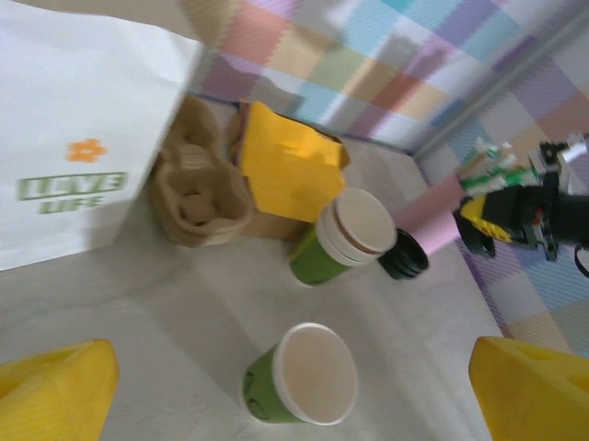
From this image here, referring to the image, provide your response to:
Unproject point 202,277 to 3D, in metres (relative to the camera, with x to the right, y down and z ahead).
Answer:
(-0.106, 0.067, 0.437)

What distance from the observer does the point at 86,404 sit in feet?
0.266

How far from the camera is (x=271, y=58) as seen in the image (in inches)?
24.07

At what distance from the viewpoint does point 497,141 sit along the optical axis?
0.820m

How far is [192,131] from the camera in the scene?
0.496 m

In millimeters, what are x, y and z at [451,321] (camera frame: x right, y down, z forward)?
(296, 182, 655)

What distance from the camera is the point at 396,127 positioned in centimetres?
87.3

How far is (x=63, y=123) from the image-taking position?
0.227 metres

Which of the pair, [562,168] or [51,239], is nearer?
[51,239]

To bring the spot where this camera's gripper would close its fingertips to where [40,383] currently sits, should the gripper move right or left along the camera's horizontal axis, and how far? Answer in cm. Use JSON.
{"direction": "left", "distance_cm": 4.8}

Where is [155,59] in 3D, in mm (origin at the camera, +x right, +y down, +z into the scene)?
(-83, -100, 221)

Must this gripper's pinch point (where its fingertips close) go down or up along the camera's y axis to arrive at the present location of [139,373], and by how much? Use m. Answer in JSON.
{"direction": "down", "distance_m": 0.112}

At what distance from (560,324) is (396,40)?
629 millimetres

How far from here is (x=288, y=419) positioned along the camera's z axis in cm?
32.3

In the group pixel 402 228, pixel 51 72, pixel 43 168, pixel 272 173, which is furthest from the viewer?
pixel 402 228

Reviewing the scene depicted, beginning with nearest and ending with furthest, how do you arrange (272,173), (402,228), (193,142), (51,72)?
(51,72), (193,142), (272,173), (402,228)

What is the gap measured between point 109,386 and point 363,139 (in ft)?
2.798

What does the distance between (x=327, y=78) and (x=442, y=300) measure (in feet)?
1.549

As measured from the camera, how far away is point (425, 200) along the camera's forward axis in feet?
2.159

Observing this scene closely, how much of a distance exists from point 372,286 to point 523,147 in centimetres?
49.4

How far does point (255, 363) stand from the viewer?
1.240 ft

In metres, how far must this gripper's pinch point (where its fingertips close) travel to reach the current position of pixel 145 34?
0.200

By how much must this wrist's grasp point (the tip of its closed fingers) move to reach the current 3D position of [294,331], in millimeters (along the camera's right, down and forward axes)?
(4, 68, 247)

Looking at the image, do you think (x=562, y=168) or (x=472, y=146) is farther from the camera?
(x=472, y=146)

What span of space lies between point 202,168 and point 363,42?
395mm

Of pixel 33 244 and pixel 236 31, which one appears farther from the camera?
pixel 236 31

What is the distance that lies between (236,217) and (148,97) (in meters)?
0.212
